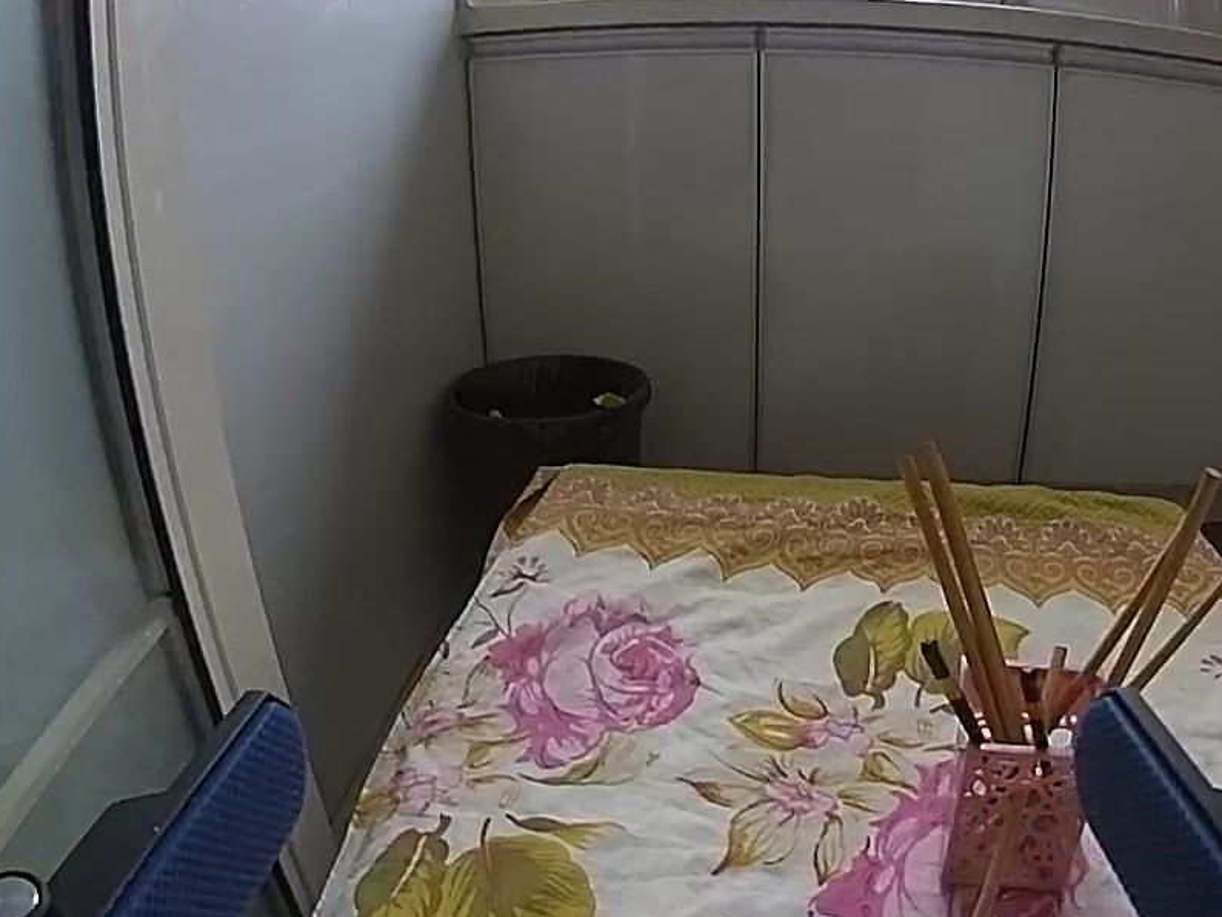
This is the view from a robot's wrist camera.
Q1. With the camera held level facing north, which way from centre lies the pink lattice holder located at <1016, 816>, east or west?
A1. east

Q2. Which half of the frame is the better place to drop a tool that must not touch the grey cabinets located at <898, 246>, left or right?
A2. left

